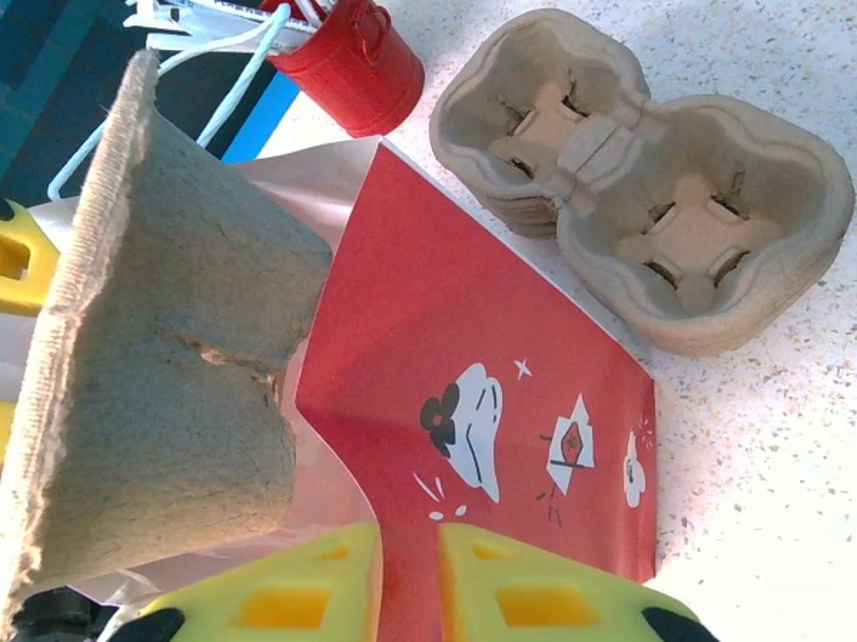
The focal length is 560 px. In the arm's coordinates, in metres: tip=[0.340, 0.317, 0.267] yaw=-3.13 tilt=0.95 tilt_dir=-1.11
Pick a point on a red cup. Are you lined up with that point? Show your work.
Red cup: pixel (356, 67)
Spot straight below the gripper: (644, 550)
Error right in the picture: about -0.149 m
Error up in the picture: about 0.353 m
Picture right, in the arm's axes = (cos(yaw), sin(yaw)) = (cos(-3.13), sin(-3.13)) = (-1.000, -0.012)
Picture up, in the arm's axes = (-sin(yaw), cos(yaw)) = (0.012, -1.000)
Move = error right * picture right + error up * picture up = -0.149 * (-1.000, -0.012) + 0.353 * (0.012, -1.000) = (0.153, -0.351) m
New position = tip + move = (0.340, 0.317) + (0.153, -0.351) = (0.493, -0.034) m
Length of the move = sqrt(0.153^2 + (-0.351)^2) = 0.383 m
Lined up (within 0.02 m)? 0.383 >= 0.02, so no
